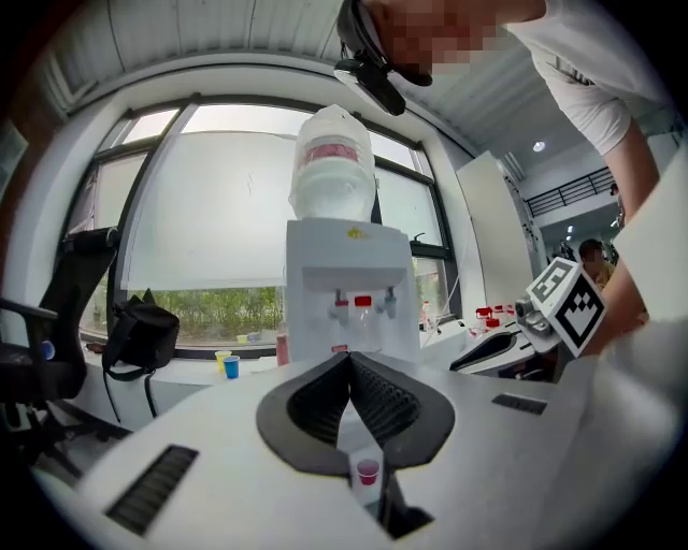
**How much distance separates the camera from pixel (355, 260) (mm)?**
310

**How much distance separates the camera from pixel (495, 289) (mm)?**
1027

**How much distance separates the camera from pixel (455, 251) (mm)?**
1370

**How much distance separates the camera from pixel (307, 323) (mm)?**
281

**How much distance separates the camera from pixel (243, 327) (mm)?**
767

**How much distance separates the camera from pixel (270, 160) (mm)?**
942

